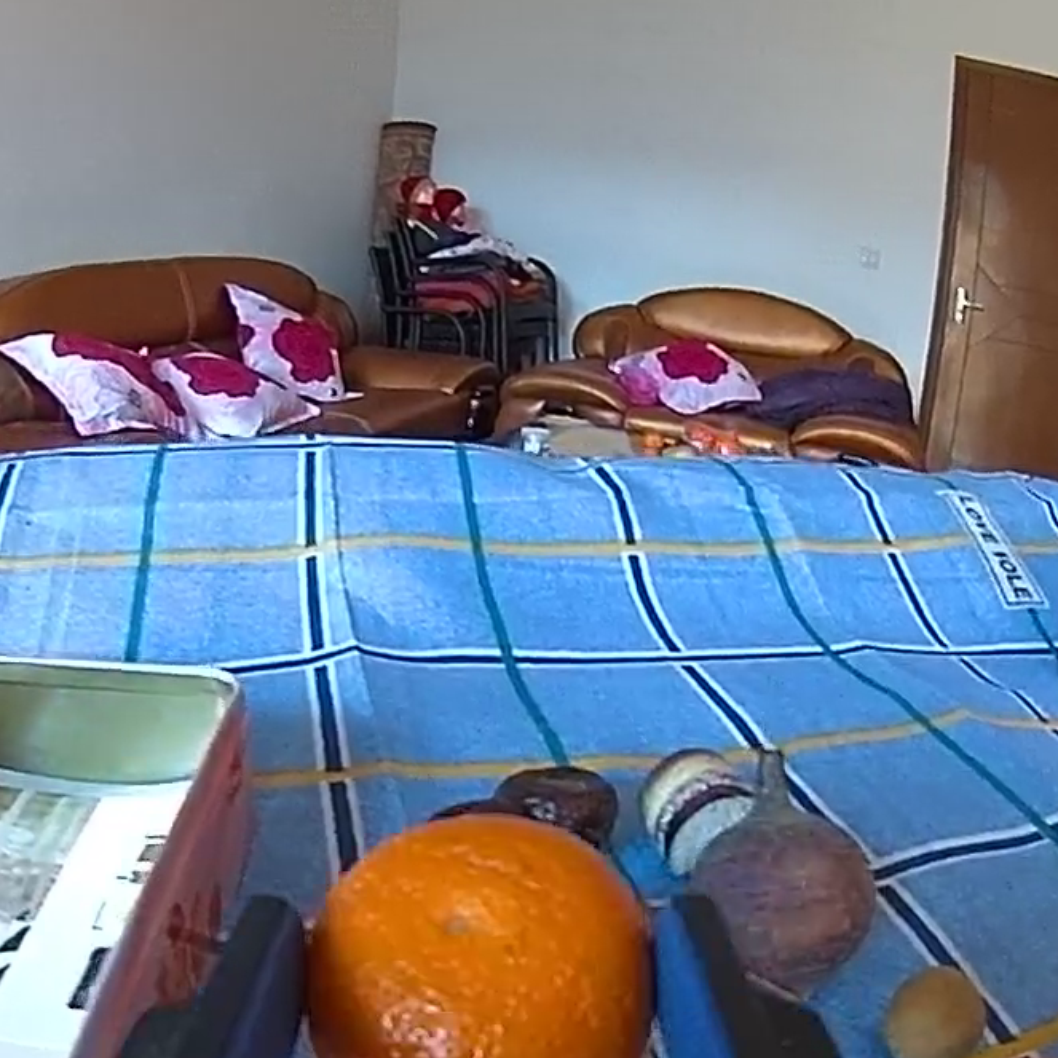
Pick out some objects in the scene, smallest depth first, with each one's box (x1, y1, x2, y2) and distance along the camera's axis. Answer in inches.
- pink floral pillow: [0, 332, 193, 439], 83.1 in
- pink floral pillow: [148, 348, 316, 439], 97.3 in
- pink floral pillow: [225, 284, 354, 404], 118.7 in
- pink floral pillow: [610, 340, 761, 415], 131.2 in
- brown leather sofa: [496, 287, 924, 469], 140.8 in

